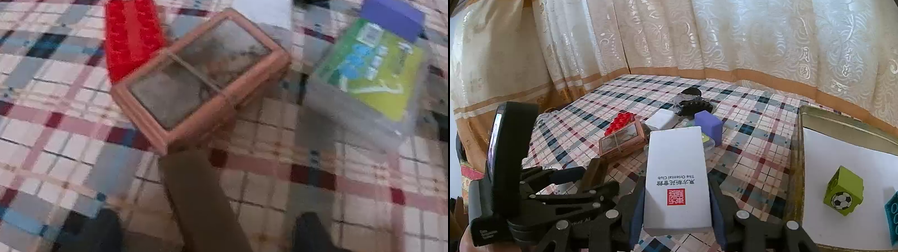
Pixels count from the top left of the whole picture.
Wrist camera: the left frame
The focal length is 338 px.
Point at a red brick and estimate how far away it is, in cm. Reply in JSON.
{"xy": [133, 35], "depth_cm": 16.8}
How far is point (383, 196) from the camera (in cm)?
13.3
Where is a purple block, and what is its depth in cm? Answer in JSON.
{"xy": [390, 20], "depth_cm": 16.8}
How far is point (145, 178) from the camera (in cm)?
13.7
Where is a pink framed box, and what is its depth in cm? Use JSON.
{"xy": [203, 76], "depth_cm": 14.1}
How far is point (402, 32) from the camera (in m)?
0.168
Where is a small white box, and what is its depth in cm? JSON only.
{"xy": [263, 7], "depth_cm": 18.1}
